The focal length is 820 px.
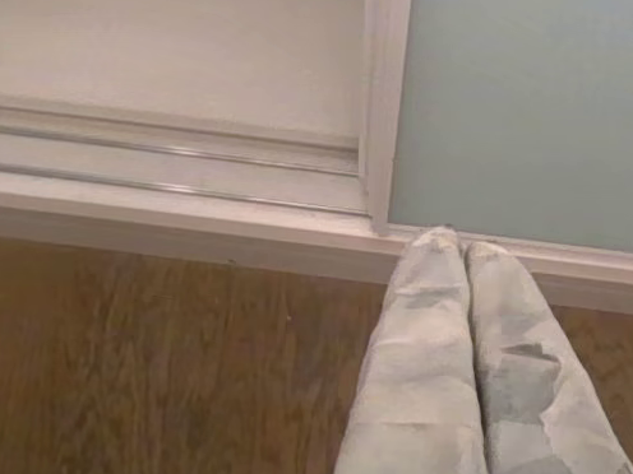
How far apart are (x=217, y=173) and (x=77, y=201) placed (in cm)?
12.5

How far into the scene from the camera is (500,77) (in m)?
0.539

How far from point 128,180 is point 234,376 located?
0.656ft

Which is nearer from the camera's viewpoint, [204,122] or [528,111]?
[528,111]

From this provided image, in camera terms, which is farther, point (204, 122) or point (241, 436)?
point (204, 122)

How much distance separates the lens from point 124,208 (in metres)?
0.756

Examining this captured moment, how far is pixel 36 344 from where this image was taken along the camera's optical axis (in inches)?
29.64

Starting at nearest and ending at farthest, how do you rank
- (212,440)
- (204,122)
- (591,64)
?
(591,64) < (212,440) < (204,122)

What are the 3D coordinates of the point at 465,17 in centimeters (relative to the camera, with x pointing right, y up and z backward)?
(8.8, 13.0, -50.1)

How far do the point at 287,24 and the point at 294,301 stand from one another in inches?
10.78

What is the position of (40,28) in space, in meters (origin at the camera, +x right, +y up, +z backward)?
(-0.263, 0.197, -0.833)

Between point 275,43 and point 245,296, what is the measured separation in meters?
0.248

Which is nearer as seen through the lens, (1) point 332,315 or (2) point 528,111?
(2) point 528,111

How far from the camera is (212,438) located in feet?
2.328

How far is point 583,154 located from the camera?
59.4 centimetres

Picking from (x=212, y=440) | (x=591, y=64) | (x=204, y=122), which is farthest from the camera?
(x=204, y=122)

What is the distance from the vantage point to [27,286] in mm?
782

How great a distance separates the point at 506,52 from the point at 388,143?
0.123m

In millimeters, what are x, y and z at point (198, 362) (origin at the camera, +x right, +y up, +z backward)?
(-105, -113, -743)

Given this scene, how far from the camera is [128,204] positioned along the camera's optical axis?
29.75 inches

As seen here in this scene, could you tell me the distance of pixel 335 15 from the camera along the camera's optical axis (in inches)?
33.09

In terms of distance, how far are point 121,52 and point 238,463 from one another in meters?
0.403

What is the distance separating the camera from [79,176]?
0.769 meters
